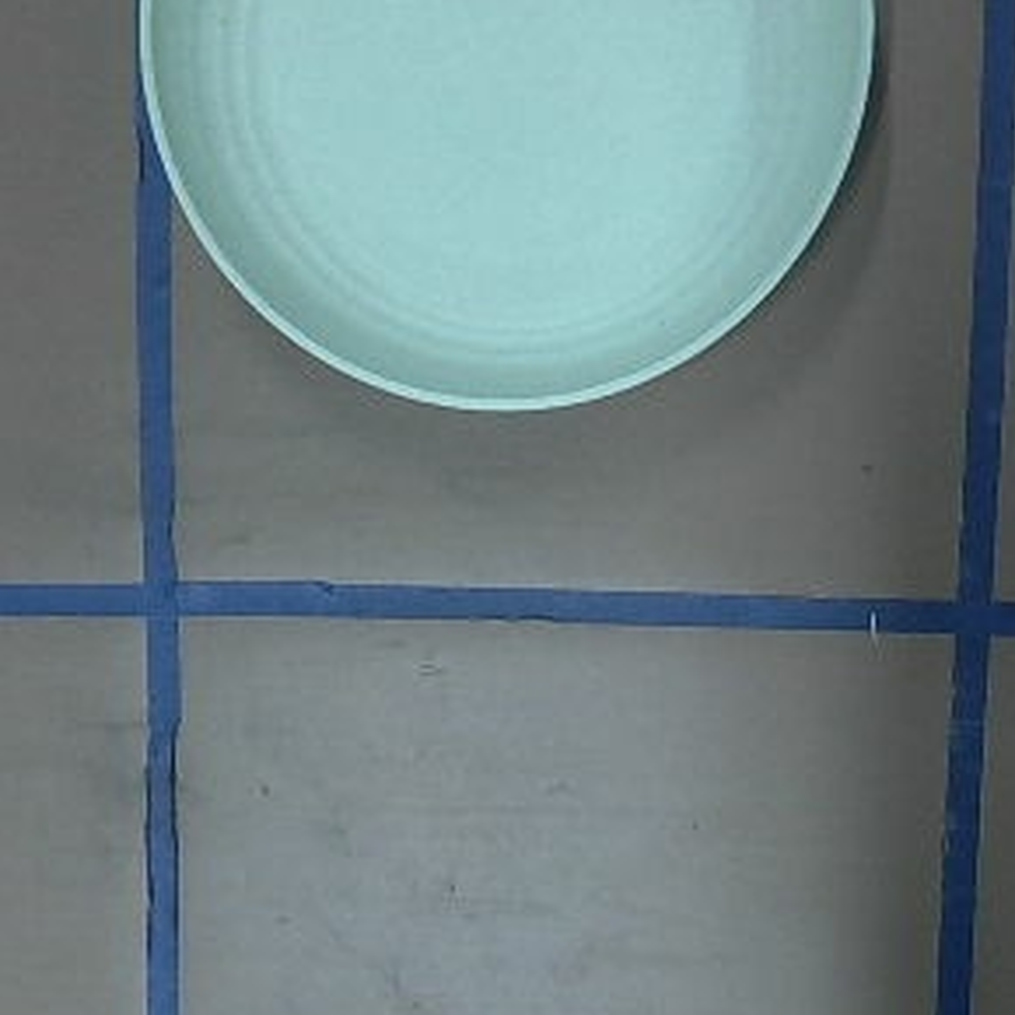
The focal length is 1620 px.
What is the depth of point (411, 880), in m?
0.494
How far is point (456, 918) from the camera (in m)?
0.494
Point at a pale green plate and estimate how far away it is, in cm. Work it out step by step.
Position in the image: (505, 113)
Edge pixels: (155, 129), (855, 129)
Span in the image = 855 - 155 = 700 px
Physical span ≈ 19.3 cm
Distance from the camera = focal length · physical span / span in the image = 1620 · 19.3 / 700 = 44.7 cm
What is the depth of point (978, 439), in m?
0.465
